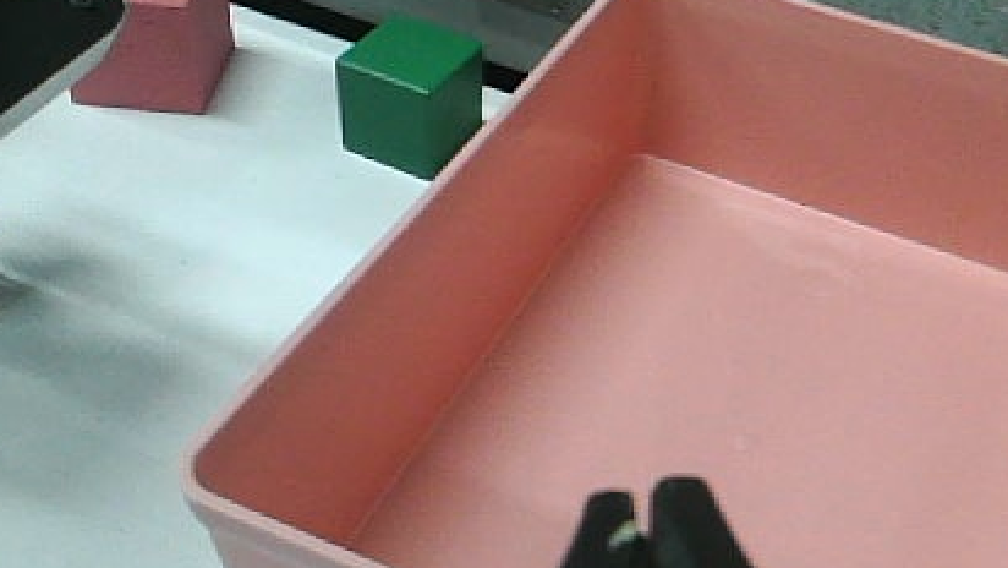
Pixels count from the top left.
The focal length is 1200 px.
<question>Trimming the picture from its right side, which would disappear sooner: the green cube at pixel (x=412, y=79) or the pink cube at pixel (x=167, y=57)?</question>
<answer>The green cube</answer>
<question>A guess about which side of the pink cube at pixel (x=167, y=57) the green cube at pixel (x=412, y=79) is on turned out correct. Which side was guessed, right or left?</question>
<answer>Right</answer>
